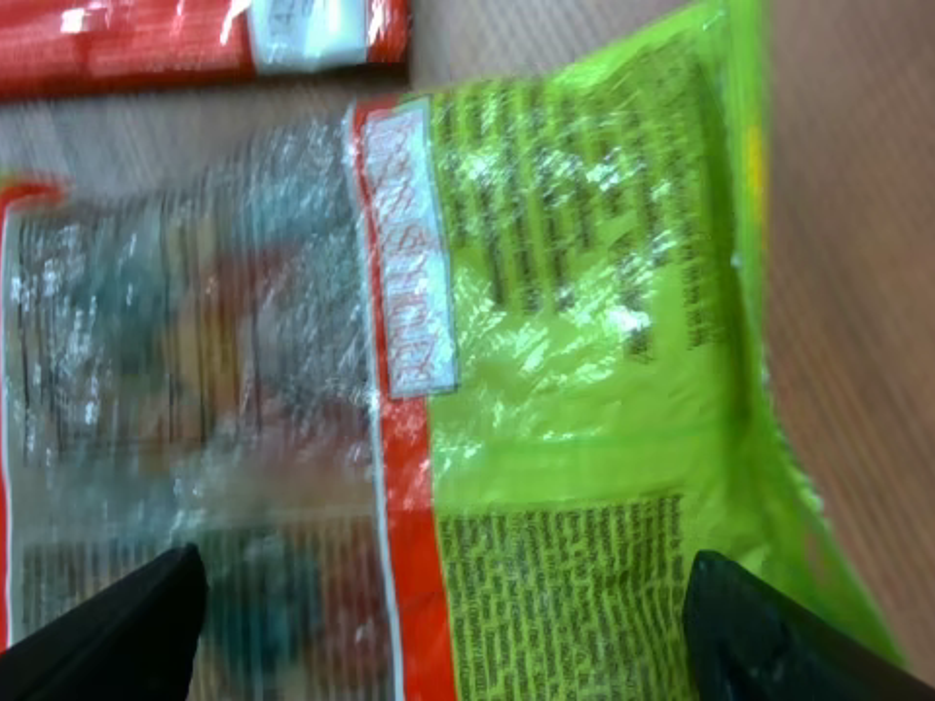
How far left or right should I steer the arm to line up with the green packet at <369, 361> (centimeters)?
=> Left 1.3 cm.
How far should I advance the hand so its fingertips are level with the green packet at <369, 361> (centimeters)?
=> 2.4 cm.
